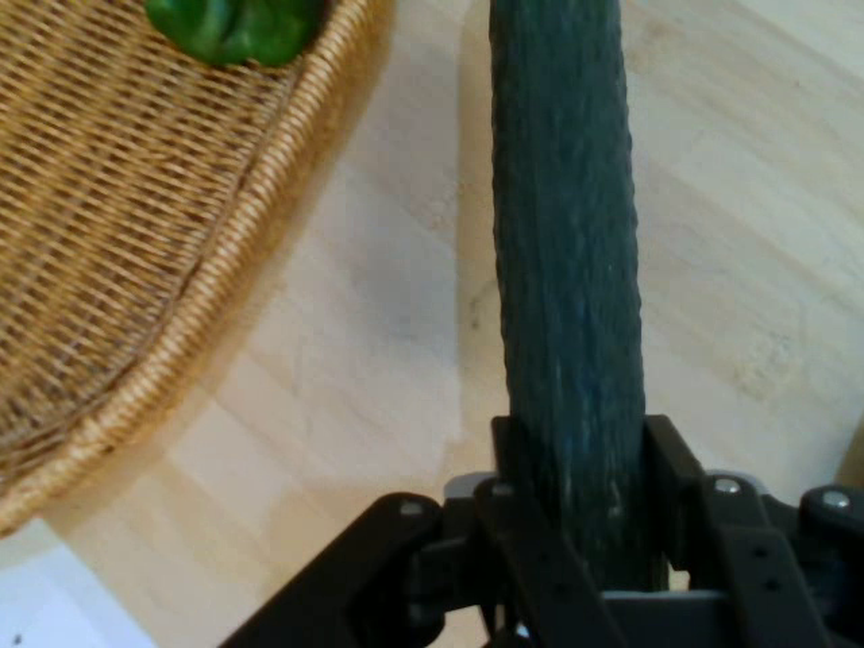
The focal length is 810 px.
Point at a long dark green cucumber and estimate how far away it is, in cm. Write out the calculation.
Location: (564, 215)
Edge pixels: (502, 299), (637, 289)
Size in pixels = √((637 - 502)² + (299 - 289)²) = 135 px
Physical size ≈ 2.8 cm
Distance = focal length × physical size / size in pixels = 810 × 2.8 / 135 = 16.8 cm
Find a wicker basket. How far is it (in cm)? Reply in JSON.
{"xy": [151, 165], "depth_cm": 30.9}
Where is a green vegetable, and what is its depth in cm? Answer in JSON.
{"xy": [223, 33], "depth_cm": 28.8}
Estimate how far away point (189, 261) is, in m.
0.296
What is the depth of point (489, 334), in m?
0.286
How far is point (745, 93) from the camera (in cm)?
30.2
